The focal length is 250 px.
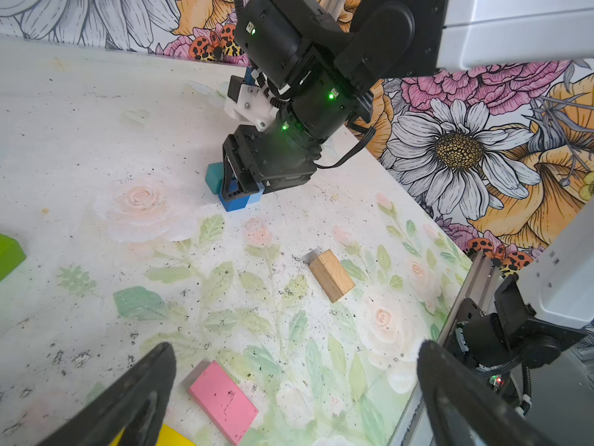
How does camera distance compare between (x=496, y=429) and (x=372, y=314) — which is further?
(x=372, y=314)

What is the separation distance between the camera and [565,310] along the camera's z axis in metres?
0.292

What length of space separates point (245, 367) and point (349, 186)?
0.391 m

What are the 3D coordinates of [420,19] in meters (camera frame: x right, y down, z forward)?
(0.086, -0.132, 0.169)

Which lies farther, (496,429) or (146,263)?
(146,263)

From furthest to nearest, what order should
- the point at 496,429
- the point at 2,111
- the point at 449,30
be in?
the point at 2,111, the point at 449,30, the point at 496,429

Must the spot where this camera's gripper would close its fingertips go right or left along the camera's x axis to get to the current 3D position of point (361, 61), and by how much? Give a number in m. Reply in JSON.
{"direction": "right", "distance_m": 0.049}

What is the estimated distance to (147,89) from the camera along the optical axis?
0.437 meters

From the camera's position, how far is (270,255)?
1.157ft

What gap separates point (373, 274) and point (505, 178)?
41.7 cm

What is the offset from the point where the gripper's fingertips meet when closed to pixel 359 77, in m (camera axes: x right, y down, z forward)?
(0.050, -0.156, 0.100)

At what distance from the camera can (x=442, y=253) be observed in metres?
0.555

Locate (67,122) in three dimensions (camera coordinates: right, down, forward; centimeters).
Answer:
(-30.6, -12.5, 33.0)

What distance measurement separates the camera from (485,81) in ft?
1.771

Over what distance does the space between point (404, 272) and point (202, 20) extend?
0.652 metres

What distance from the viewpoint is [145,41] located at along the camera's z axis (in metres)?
0.508

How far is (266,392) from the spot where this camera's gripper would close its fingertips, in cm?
20.0

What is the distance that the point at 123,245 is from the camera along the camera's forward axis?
27.7 cm

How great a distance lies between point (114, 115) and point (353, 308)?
1.454ft

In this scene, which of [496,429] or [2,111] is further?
[2,111]

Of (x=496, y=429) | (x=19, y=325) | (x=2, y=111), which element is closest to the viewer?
(x=496, y=429)

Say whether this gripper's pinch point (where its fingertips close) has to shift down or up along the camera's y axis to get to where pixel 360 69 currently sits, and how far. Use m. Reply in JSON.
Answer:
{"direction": "up", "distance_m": 0.159}

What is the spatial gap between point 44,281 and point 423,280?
529mm

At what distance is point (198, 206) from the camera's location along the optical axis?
0.346 m

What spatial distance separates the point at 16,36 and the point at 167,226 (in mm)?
419

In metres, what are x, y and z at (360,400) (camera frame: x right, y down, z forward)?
(0.074, 0.192, 0.296)

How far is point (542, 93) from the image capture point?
1.601ft
